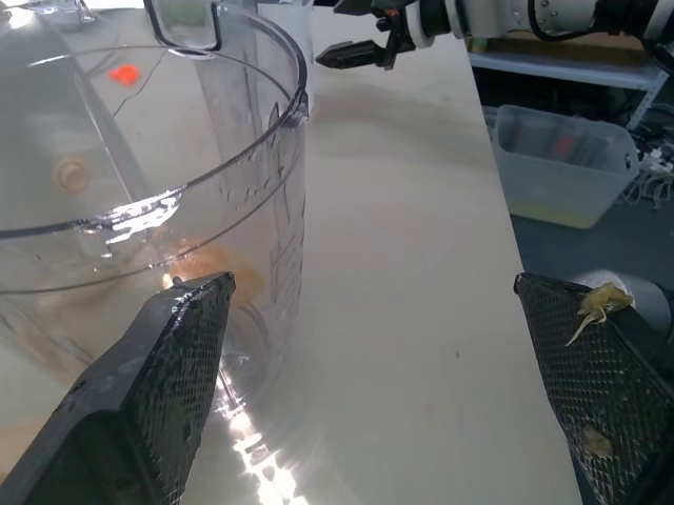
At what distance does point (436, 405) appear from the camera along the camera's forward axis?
0.239 meters

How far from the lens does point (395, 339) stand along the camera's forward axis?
0.876ft

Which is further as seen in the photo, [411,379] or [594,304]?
[411,379]

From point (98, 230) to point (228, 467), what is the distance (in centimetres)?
18.3

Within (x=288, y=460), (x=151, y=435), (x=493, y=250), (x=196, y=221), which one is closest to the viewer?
(x=151, y=435)

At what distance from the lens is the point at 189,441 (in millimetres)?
75

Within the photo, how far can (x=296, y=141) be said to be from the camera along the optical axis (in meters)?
0.117

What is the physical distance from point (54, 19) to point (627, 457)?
0.702 feet

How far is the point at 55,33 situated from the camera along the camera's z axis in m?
0.157

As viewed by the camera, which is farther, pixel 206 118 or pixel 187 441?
pixel 206 118

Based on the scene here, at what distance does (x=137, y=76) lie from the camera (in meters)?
0.175

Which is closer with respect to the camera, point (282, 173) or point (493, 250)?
point (282, 173)

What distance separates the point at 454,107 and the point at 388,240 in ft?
0.724

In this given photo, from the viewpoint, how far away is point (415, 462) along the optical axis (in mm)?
220

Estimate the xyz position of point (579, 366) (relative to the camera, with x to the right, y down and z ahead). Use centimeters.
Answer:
(4.5, 2.1, 7.5)

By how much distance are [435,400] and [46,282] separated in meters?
0.211

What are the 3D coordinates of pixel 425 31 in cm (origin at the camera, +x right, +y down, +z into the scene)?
(8.4, -20.2, 37.3)

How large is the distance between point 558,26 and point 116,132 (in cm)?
34.3

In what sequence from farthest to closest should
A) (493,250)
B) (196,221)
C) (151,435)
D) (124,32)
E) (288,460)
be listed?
(493,250)
(288,460)
(124,32)
(196,221)
(151,435)

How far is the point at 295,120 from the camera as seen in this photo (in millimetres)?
109

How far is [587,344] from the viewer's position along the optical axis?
73 millimetres

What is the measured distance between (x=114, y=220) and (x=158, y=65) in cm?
12.3

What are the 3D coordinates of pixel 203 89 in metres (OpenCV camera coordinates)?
(-0.056, -0.071, 0.178)
